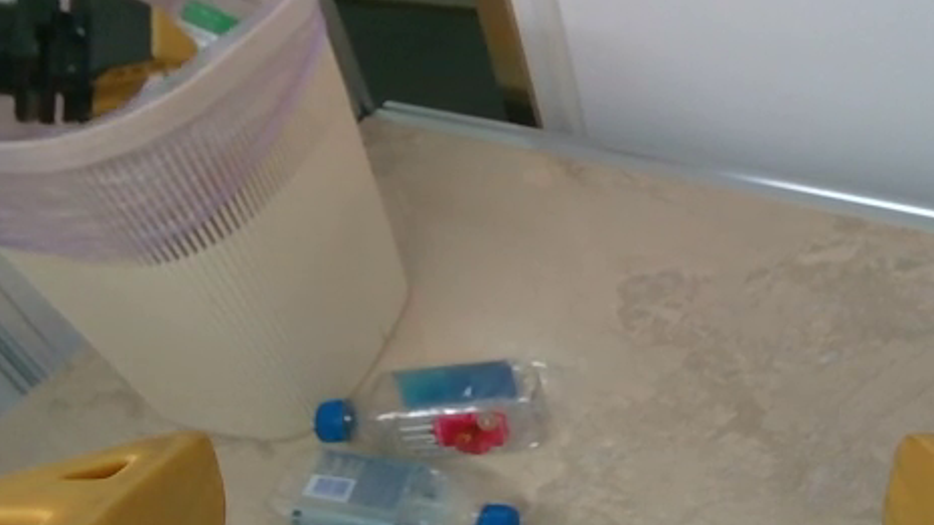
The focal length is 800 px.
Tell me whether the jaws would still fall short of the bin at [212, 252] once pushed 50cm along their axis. nope
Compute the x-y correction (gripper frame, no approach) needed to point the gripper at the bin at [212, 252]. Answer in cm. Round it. 20cm left, 18cm down
